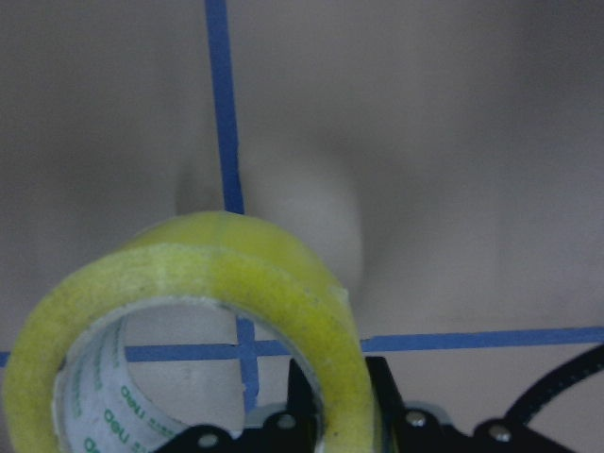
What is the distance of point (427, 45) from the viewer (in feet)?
0.686

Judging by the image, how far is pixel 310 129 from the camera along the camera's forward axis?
220mm

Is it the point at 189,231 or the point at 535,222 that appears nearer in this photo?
the point at 189,231

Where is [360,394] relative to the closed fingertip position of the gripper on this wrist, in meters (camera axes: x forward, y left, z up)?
(-0.034, -0.005, 0.009)

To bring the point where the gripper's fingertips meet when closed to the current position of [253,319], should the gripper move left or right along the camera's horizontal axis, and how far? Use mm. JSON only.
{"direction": "left", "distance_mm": 26}

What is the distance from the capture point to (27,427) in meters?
0.127

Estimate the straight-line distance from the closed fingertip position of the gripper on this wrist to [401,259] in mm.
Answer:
94

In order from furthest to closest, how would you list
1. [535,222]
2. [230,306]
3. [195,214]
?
[535,222] → [195,214] → [230,306]

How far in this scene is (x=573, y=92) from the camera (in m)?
0.213

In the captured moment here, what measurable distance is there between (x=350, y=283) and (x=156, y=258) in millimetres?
140

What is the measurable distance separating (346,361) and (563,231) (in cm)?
16.8

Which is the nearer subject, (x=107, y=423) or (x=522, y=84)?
(x=107, y=423)

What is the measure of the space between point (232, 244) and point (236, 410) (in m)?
0.171

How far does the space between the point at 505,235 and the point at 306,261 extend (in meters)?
0.119

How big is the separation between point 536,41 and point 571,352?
0.555ft

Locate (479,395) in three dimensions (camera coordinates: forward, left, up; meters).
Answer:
(0.255, -0.103, -0.098)

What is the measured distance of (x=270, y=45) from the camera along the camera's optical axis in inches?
8.28

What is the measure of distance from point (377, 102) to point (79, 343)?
0.165 meters

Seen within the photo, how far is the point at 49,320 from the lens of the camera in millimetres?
121

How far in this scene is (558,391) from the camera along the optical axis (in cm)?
25.2

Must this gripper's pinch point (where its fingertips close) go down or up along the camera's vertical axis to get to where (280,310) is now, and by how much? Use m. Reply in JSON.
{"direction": "up", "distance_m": 0.036}

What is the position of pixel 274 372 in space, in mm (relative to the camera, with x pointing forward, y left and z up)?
(253, 17, -83)

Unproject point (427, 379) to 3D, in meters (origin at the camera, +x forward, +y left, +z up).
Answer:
(0.253, -0.072, -0.088)

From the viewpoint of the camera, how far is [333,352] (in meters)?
0.123

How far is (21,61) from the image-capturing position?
214mm

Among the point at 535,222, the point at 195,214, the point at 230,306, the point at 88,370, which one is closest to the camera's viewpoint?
the point at 230,306

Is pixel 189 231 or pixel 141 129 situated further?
pixel 141 129
